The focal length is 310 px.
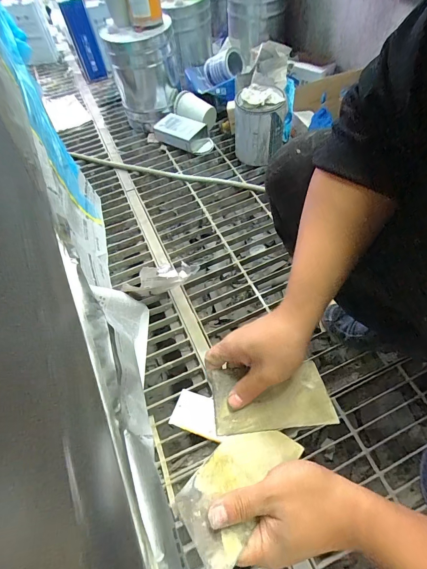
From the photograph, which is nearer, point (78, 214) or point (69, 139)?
point (78, 214)

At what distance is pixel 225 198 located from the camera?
1.036 m

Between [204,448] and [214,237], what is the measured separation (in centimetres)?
57.1

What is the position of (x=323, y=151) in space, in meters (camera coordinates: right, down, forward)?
(0.130, -0.156, 0.369)

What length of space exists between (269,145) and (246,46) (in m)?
0.477

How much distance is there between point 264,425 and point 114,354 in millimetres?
283

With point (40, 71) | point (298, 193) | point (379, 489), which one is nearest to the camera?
point (298, 193)

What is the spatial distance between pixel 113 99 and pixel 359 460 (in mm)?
1514

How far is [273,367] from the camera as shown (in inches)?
13.01

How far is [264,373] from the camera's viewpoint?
1.099ft

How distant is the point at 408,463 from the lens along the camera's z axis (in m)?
0.613

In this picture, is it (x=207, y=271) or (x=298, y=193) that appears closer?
(x=298, y=193)

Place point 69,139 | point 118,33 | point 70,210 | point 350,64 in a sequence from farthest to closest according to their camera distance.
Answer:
point 69,139 > point 350,64 > point 118,33 > point 70,210

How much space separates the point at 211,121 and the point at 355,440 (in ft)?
3.643

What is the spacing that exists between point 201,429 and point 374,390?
1.279ft

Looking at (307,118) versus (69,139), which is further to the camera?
(69,139)

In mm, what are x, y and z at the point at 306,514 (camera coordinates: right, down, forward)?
(76, 189, 256)

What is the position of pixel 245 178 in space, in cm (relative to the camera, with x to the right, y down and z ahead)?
(11.1, -36.6, 108.0)

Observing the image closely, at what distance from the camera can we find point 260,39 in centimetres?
119.4

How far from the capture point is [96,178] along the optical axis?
3.632 ft

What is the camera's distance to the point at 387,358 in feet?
2.392

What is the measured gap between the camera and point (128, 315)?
2.504 feet

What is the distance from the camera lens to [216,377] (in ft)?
1.246
